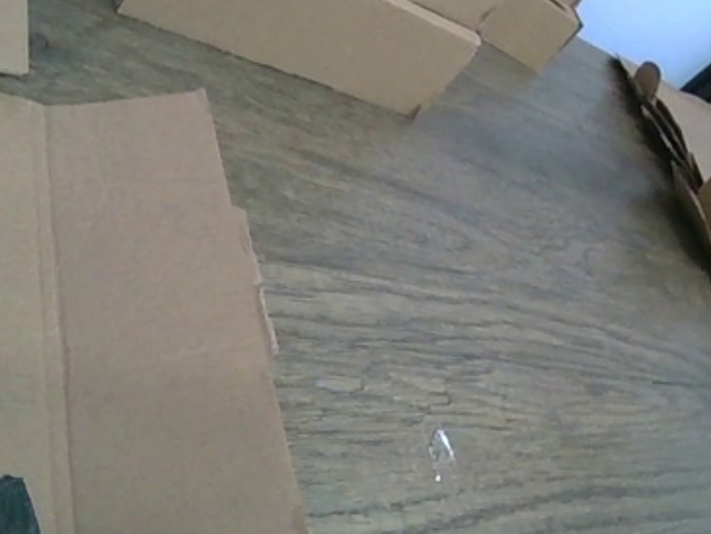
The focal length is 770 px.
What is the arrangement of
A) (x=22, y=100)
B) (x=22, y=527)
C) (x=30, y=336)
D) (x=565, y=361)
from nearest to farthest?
(x=22, y=527) → (x=30, y=336) → (x=22, y=100) → (x=565, y=361)

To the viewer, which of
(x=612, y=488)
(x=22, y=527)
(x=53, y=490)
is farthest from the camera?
(x=612, y=488)

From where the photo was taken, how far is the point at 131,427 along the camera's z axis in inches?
8.39

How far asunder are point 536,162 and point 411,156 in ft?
0.435

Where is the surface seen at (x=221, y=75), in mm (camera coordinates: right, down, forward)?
(-63, -90, 358)

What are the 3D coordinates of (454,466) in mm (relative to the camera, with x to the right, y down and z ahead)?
(39, 78, 302)

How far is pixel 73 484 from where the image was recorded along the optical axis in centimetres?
20.4

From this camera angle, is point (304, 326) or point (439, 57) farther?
point (439, 57)

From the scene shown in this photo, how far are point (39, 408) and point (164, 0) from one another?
0.200 meters

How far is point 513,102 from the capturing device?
0.555m

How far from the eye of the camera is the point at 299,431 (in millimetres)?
266

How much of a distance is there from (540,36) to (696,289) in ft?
0.757

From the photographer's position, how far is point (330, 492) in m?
0.259

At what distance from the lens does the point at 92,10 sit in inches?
12.95

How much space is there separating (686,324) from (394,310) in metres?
0.274

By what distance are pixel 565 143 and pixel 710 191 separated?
0.118 m

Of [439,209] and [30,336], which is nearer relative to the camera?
[30,336]

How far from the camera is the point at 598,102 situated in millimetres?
678

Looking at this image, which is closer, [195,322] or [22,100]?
[195,322]

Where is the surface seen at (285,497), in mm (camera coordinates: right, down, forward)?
(-19, 62, 206)

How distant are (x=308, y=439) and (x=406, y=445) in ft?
0.148

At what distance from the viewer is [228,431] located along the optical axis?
21.5cm

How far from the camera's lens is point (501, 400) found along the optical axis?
34.3 centimetres
